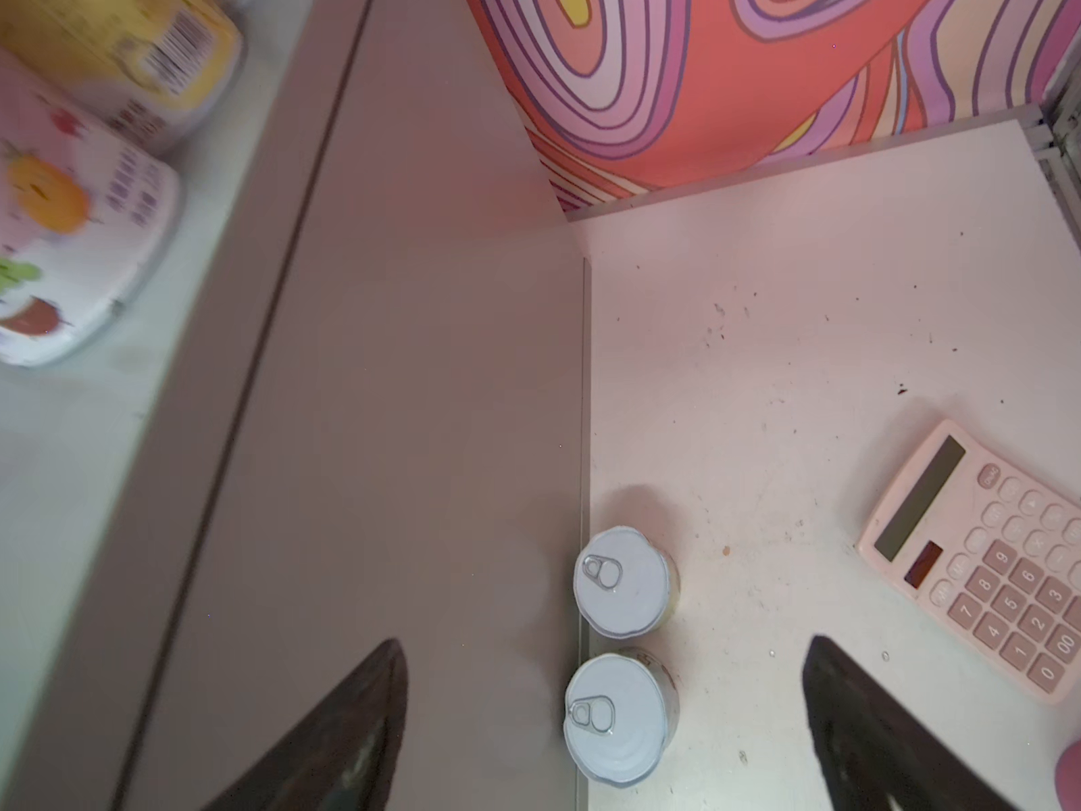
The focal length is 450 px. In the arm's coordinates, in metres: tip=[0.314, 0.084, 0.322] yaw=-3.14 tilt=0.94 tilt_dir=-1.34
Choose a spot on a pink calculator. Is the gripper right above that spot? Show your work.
Pink calculator: pixel (999, 561)
Where the gripper would land: (708, 640)
Gap right in the image ≈ 0.203 m
Gap up in the image ≈ 0.045 m
Image right, in the arm's axes = (cos(yaw), sin(yaw)) = (cos(-3.14), sin(-3.14)) = (-1.000, -0.002)
Image up, in the arm's axes = (-sin(yaw), cos(yaw)) = (0.002, -1.000)
Move = gap right × image right + gap up × image up = 0.203 × (-1.000, -0.002) + 0.045 × (0.002, -1.000) = (-0.203, -0.045) m
New position = tip + move = (0.314, 0.084) + (-0.203, -0.045) = (0.111, 0.039) m
Length of the move = √((-0.203)² + (-0.045)²) = 0.208 m
Lined up (within 0.02 m)? 0.208 ≥ 0.02, so no
